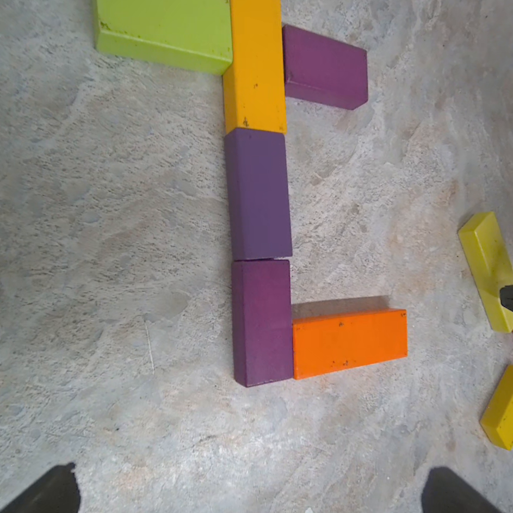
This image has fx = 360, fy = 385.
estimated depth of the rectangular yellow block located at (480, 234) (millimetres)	268
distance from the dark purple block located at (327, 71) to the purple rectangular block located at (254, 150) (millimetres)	66
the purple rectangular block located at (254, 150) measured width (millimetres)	30
